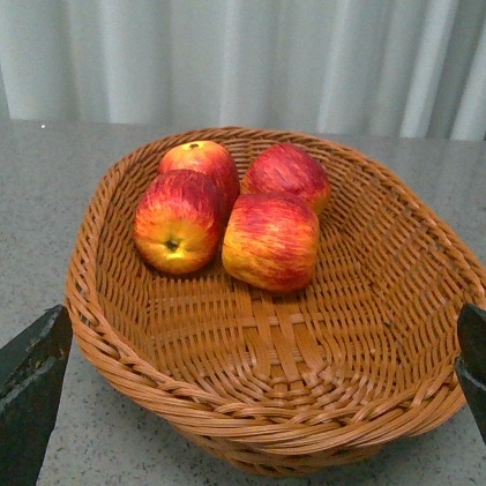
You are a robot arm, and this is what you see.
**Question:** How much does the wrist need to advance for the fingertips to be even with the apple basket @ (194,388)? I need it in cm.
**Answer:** Approx. 4.7cm

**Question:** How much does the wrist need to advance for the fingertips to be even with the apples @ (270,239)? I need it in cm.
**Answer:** Approx. 16.8cm

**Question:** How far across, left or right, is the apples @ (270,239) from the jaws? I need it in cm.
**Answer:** Right by 2.6cm

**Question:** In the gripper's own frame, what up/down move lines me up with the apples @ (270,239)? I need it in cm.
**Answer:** Down by 9.0cm

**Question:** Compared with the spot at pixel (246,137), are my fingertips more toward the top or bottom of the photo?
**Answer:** Bottom

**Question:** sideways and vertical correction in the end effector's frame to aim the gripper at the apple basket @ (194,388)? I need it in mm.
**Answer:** Left by 17mm / down by 82mm

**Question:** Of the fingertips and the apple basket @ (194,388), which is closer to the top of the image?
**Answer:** The fingertips

